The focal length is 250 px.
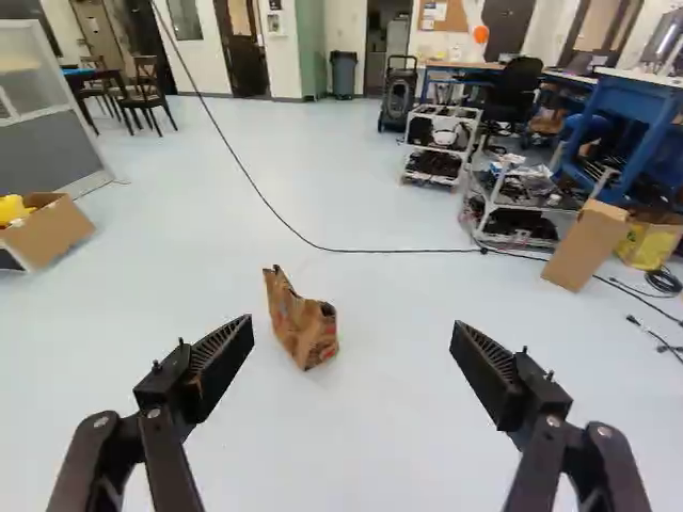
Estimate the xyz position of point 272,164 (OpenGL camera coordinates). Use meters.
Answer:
(-0.941, 1.222, -3.045)

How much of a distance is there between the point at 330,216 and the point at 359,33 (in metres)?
6.42

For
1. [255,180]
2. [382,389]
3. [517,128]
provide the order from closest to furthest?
1. [382,389]
2. [255,180]
3. [517,128]

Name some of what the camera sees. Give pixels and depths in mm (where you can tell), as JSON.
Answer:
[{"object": "thin black cable", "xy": [395, 251]}, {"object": "bag", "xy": [307, 333], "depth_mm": 1003}]

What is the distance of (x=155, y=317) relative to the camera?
1.29 metres

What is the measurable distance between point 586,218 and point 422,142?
1.51m

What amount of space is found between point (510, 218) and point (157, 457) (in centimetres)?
201.9

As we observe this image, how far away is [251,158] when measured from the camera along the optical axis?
320.7 centimetres

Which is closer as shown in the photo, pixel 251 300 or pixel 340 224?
pixel 251 300

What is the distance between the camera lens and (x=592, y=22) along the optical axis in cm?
385.7

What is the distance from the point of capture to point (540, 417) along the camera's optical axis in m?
0.10

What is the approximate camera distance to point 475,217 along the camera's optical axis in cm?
192.2

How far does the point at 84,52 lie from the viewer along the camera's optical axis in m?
5.67

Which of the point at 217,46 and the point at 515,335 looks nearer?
the point at 515,335

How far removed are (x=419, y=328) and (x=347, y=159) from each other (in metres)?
2.60

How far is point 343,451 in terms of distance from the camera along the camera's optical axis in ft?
2.87

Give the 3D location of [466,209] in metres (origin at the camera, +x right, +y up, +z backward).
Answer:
(0.917, 0.461, -2.040)

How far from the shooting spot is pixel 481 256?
1.71 metres
